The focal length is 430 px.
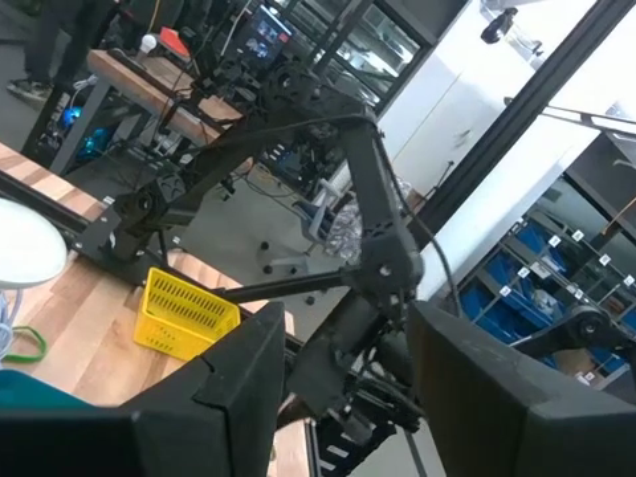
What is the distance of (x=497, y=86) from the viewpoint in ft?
14.029

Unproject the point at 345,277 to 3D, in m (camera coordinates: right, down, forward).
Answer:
(0.031, 0.045, 0.499)

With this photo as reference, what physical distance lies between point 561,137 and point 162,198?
4287mm

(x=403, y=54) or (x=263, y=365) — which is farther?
(x=403, y=54)

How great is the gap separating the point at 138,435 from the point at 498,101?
190.65 inches

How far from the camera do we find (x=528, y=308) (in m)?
4.414

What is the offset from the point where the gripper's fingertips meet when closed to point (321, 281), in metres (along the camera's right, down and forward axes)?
(-0.004, 0.050, 0.589)

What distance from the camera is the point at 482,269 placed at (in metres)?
4.705

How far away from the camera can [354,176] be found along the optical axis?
0.494m

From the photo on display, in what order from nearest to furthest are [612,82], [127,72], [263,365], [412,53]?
[263,365], [127,72], [612,82], [412,53]

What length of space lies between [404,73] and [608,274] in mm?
3007

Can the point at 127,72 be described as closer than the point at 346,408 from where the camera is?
No

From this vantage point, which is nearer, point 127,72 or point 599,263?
point 127,72

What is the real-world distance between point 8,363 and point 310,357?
0.311m

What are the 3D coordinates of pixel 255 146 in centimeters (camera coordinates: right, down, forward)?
(-8.5, -12.3, 57.5)

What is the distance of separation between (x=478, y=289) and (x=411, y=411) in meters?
4.235

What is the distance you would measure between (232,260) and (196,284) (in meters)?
2.167

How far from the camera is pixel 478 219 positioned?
14.268 feet

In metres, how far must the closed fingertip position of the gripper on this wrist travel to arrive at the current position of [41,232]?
0.338

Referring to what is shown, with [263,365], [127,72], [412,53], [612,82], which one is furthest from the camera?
[412,53]

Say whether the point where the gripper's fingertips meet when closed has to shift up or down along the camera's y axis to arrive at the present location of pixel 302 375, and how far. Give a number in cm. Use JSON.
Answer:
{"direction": "down", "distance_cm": 12.6}

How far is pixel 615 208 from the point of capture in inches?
180.45

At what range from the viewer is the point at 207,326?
687 mm

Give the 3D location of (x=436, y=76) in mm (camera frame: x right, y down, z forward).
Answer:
(1196, -1641, 4357)

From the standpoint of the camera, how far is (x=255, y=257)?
318.0cm

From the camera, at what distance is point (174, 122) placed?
72.61 inches

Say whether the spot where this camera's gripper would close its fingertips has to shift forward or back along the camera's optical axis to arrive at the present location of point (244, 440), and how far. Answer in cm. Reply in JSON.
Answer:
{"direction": "back", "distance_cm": 4.4}
